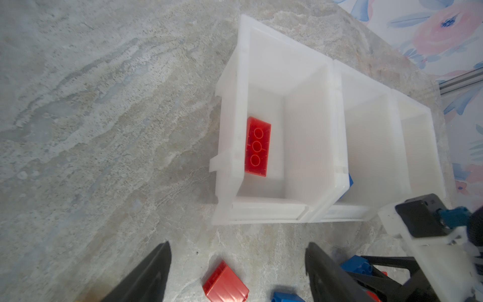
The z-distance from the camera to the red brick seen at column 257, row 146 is 20.9 centimeters.
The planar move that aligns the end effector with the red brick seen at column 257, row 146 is 2.6 centimeters right and 0.2 centimeters up.
